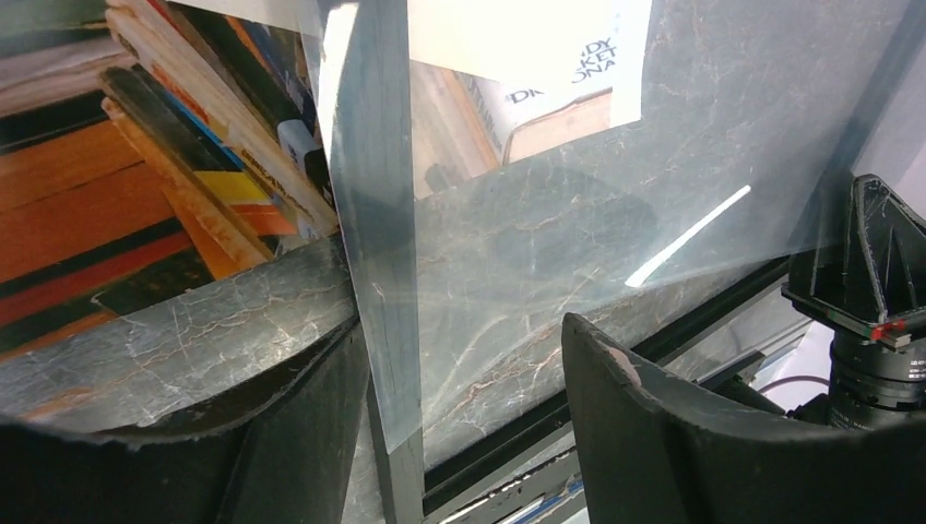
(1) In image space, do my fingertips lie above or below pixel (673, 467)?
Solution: above
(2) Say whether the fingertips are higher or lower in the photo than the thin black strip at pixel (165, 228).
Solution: lower
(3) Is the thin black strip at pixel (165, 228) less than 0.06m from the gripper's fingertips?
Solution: no
